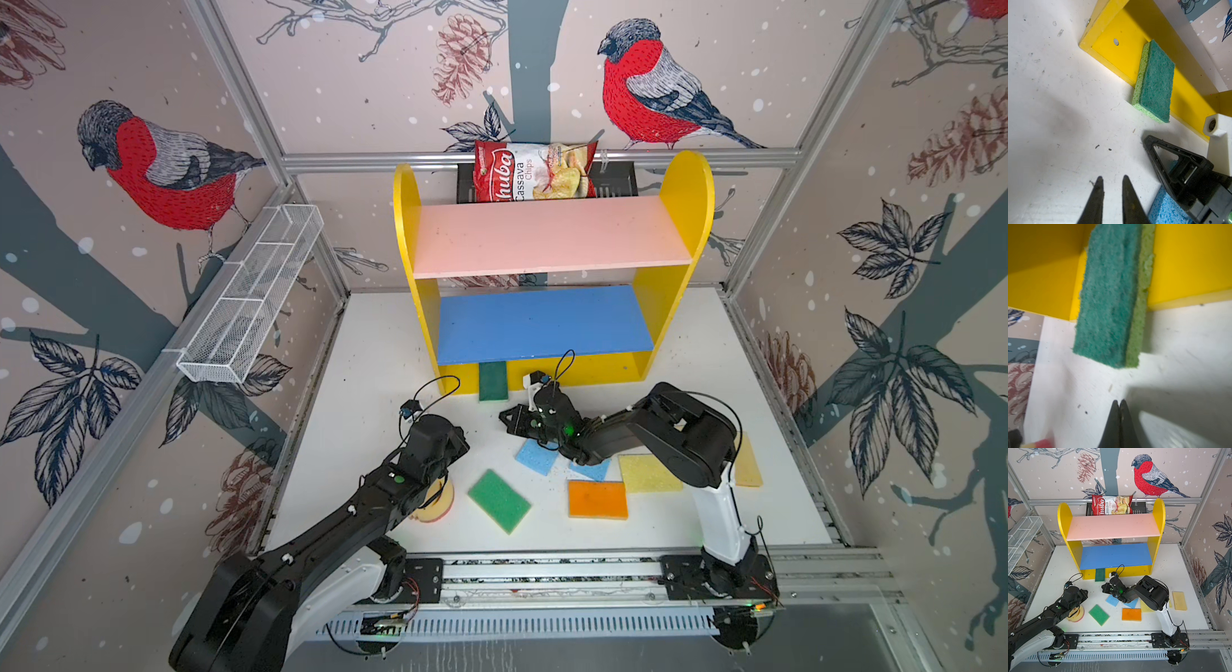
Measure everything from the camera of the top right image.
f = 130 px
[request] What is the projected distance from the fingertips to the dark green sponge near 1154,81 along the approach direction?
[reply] Around 13.4 cm
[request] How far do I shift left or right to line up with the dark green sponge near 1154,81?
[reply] Right: 6.9 cm
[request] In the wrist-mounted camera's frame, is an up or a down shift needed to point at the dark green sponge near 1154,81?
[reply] Up
